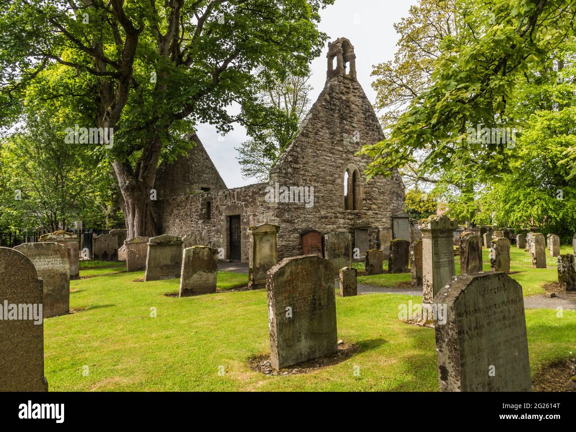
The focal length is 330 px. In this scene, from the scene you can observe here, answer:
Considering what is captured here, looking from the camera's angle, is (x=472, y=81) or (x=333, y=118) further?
(x=333, y=118)

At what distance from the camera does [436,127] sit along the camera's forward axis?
4.13 metres

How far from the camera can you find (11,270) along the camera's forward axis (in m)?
3.09

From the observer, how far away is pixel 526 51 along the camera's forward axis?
3.87 m

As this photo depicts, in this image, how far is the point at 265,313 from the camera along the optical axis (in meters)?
6.82

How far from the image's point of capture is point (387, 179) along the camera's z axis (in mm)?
17837

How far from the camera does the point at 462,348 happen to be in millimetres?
2802

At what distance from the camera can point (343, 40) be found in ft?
55.8

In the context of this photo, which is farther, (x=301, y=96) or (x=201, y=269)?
(x=301, y=96)

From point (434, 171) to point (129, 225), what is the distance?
50.5 feet

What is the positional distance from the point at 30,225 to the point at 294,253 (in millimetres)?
13139

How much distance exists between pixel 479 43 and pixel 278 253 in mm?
10588

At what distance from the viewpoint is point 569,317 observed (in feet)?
19.0

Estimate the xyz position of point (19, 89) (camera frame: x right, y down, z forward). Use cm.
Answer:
(-1106, -522, 1347)

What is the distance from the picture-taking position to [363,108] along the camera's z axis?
17.4 meters

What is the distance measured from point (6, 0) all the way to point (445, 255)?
56.2 ft

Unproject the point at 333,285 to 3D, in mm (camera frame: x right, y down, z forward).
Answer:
(676, 1029, 4856)

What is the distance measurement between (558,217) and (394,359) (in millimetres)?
19055

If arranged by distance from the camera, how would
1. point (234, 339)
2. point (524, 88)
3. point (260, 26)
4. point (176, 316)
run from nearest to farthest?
point (234, 339) < point (176, 316) < point (260, 26) < point (524, 88)

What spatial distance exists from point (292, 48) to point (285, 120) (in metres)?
3.73

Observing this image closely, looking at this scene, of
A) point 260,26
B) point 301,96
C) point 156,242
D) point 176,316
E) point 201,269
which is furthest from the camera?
point 301,96

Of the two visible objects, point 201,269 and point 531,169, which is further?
point 531,169

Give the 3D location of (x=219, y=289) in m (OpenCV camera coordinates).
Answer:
(-2.06, 2.19, 9.76)
